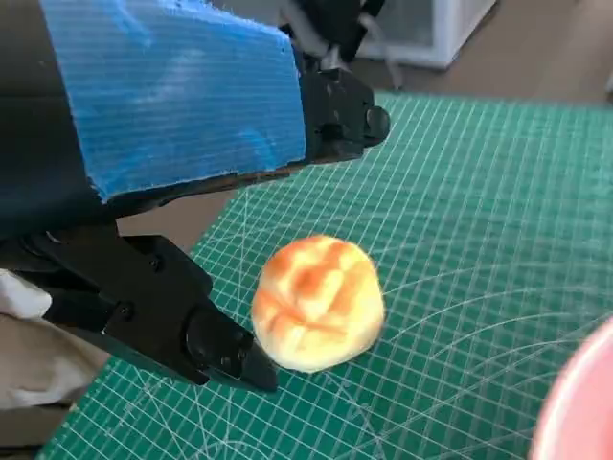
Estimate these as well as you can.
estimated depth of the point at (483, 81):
1299 mm
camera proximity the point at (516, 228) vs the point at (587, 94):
the point at (516, 228)
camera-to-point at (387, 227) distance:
266 mm
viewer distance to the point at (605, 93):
1116 mm
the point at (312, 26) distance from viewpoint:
1002 mm
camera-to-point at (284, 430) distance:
201 mm
